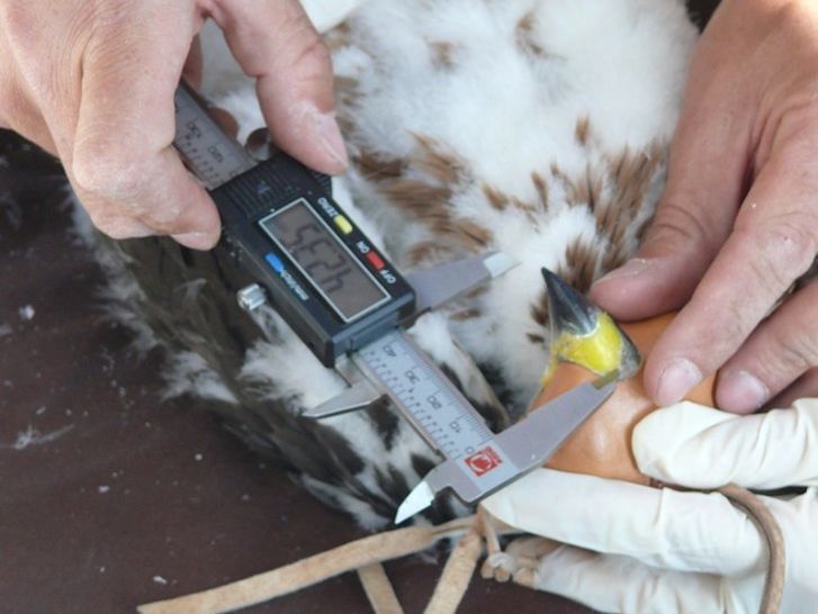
Comparing how far the point at <99, 276> and the point at <668, 431> are from the camera, the farther is the point at <99, 276>.
The caliper lcd screen seen at <324, 260> sits 24 in from the camera.
From the lens, the digital caliper seen at <362, 310> is about 24 in away.
Seen from the camera, the point at <654, 484> lies at a depth of 23 in.
The distance from the digital caliper seen at <362, 310> to the caliper lcd screen seen at <324, 260> is 1 in.
